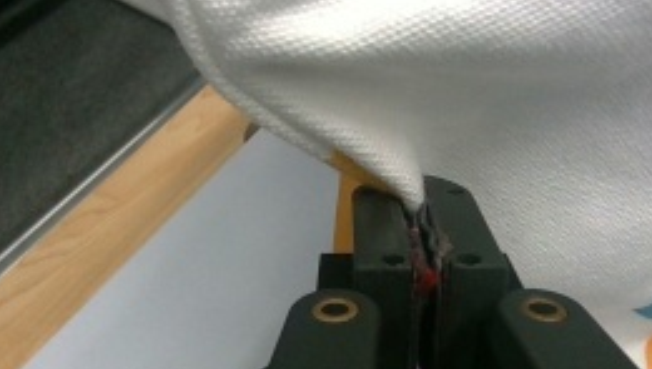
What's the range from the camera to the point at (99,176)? 49.6 inches
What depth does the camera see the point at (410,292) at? 3.2 inches
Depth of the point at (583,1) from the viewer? 3.6 inches
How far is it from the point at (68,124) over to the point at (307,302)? 57.4 inches
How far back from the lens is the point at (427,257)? 3.6 inches
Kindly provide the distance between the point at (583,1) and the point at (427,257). 2.0 inches
